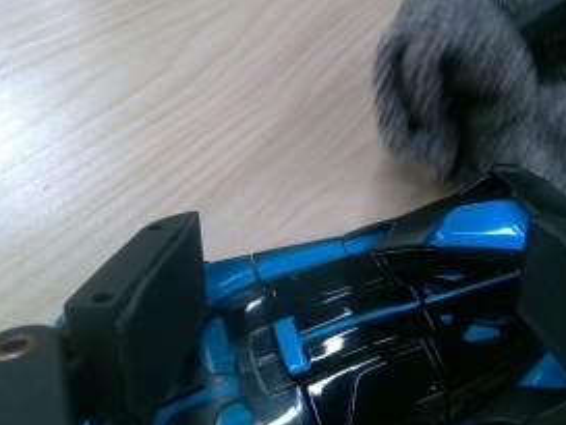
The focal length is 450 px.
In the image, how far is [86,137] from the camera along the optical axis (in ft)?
0.59

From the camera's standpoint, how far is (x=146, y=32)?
0.765 feet

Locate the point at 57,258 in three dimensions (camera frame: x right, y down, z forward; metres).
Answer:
(-0.068, 0.014, 0.141)

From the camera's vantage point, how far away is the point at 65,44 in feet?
0.73

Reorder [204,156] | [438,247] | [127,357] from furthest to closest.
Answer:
[204,156], [438,247], [127,357]

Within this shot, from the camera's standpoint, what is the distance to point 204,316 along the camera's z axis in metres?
0.09

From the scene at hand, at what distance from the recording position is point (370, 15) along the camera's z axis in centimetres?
26.2

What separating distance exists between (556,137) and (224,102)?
0.13 m

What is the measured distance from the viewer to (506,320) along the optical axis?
0.09m

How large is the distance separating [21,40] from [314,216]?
17.1 cm

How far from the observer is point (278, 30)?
0.796 ft

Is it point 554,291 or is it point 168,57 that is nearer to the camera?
point 554,291

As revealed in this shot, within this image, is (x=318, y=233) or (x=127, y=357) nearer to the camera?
(x=127, y=357)

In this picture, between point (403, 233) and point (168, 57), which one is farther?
point (168, 57)

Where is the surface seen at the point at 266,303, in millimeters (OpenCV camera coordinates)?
(-3, 20, 98)

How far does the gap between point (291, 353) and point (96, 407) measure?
1.35 inches

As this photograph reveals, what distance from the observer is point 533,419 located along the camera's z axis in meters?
0.09

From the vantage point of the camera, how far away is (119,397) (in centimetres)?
6.6

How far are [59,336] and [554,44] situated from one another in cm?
15.6

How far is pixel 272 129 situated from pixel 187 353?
0.12 metres

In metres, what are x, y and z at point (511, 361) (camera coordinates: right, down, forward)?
(0.046, 0.030, 0.088)

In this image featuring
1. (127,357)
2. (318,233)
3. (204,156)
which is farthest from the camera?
(204,156)

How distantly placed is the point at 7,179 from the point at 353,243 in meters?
0.12
